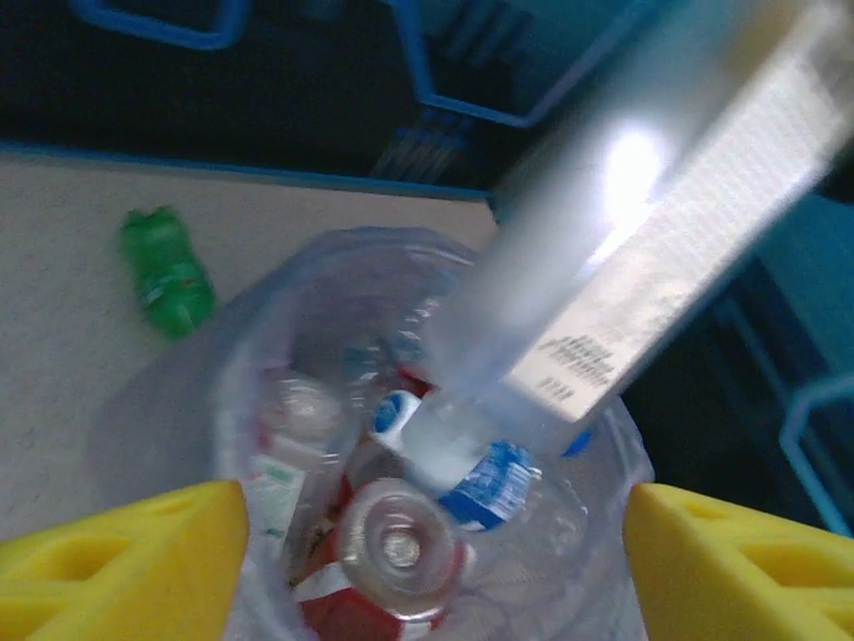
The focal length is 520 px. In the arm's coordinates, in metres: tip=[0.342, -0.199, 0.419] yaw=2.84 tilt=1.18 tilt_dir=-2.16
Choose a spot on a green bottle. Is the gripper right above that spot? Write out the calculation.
Green bottle: at (176, 294)
Where the gripper would land: (112, 637)
Error right in the image ≈ -0.040 m, after correcting for the viewing angle (in raw pixels, the point is right of the landing spot)
Error up in the image ≈ 0.256 m
Image right, in the arm's axes = (cos(yaw), sin(yaw)) = (cos(2.84), sin(2.84)) = (-0.955, 0.297)
Image up, in the arm's axes = (-sin(yaw), cos(yaw)) = (-0.297, -0.955)
Move = error right × image right + error up × image up = -0.040 × (-0.955, 0.297) + 0.256 × (-0.297, -0.955) = (-0.038, -0.256) m
Goal = tip + move = (0.342, -0.199) + (-0.038, -0.256) = (0.304, -0.455) m
Distance to move = √((-0.038)² + (-0.256)²) = 0.259 m
Lined up (within 0.02 m)? 0.259 ≥ 0.02, so no
